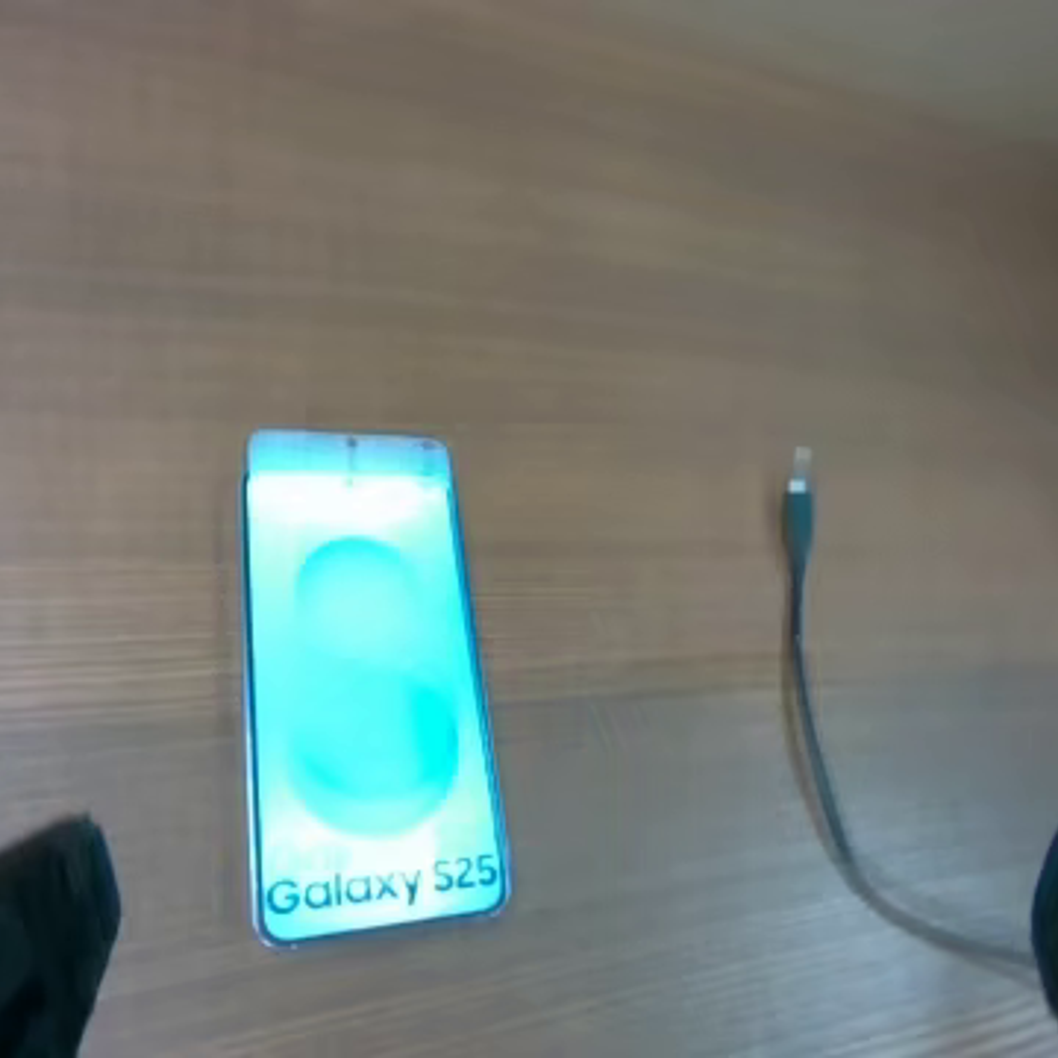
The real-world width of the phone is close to 7.1 cm.
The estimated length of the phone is 15.6 cm.
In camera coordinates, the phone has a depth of 27.0 cm.
